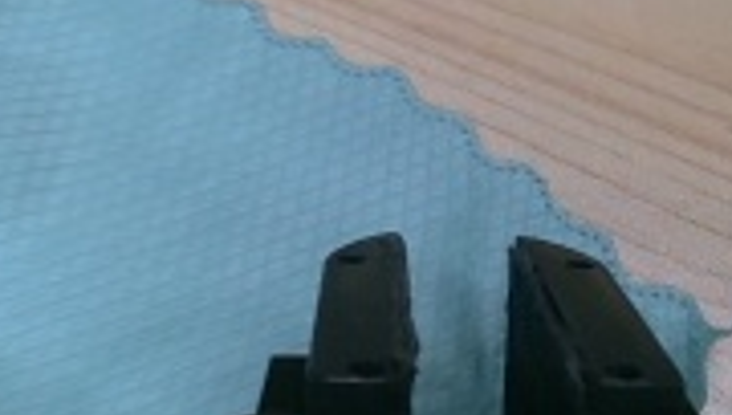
The point at [632, 197] lies at roughly 13.2 centimetres from the camera.
Between the point at [286, 75] and the point at [376, 364], the nearer to the camera turns out to be the point at [376, 364].
From where the picture was taken, the point at [229, 254] is about 11.8 centimetres away.
The range from the camera to the point at [34, 71] is 13.4 centimetres.
Seen from the camera, the point at [26, 254] lies at a depth of 11.7 centimetres.
The range from the camera to the point at [620, 205] is 13.2 centimetres.
